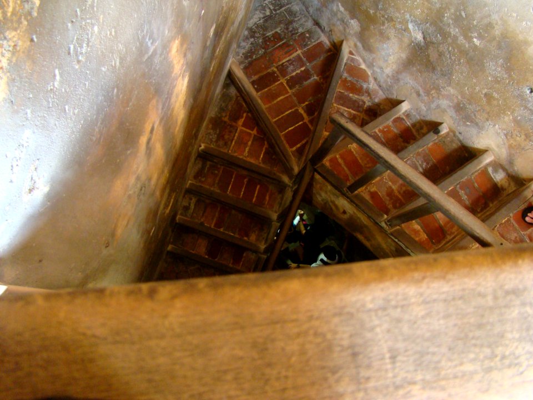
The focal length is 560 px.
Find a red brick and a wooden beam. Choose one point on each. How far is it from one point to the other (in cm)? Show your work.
Red brick: pixel (472, 194), depth: about 348.3 cm
Wooden beam: pixel (420, 184), depth: about 263.7 cm
Gap in the image plane: about 55.5 cm
Depth gap = 348.3 - 263.7 = 84.6 cm
Total distance = sqrt(gap in the image plane^2 + depth gap^2) = sqrt(55.5^2 + 84.6^2) = 101.2 cm
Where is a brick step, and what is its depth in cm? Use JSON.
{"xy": [471, 199], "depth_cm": 347.7}
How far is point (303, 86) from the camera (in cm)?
389.0
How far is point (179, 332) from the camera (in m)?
1.654
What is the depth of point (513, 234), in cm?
331.2
